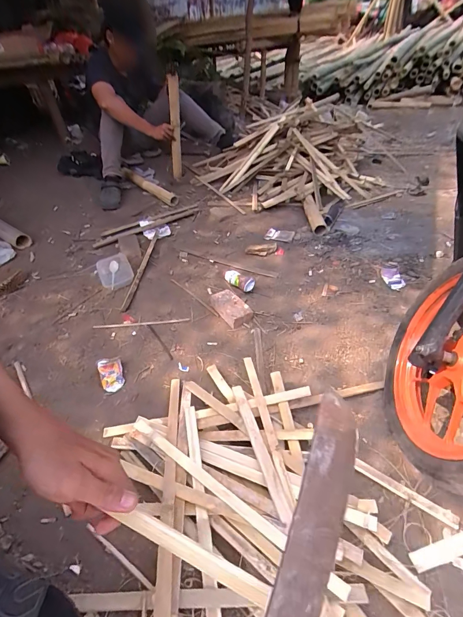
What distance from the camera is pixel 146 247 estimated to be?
1.522 metres

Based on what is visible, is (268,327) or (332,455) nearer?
(332,455)

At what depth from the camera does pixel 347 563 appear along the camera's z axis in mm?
579

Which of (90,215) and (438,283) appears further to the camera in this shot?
(90,215)

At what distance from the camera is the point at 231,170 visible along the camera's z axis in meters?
2.070

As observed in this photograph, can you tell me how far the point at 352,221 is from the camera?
5.147 feet

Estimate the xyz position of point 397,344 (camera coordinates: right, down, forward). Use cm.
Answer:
(44.9, 9.8, 90.4)

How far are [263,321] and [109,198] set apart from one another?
1.315 m

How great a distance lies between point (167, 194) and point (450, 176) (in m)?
1.694

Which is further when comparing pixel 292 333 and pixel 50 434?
pixel 292 333

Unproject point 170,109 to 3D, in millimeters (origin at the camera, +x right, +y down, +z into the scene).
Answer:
(-343, -1124, 1883)

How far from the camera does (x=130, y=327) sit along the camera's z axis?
3.741 feet

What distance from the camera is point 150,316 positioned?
3.818 ft

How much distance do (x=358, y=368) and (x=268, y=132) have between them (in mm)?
1628

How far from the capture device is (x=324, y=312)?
113.5 cm

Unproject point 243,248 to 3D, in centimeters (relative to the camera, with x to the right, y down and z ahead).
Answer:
(5.2, -26.2, 146.6)

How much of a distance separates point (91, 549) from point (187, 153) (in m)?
2.450

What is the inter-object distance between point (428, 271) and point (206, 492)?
114.0cm

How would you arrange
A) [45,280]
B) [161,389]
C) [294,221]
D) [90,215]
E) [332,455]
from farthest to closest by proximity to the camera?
1. [90,215]
2. [294,221]
3. [45,280]
4. [161,389]
5. [332,455]

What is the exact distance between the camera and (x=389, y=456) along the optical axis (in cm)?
76.6

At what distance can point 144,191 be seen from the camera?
194.5 cm

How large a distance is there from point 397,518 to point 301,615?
1.918 ft

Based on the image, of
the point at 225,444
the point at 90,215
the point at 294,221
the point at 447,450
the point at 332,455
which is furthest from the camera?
the point at 90,215
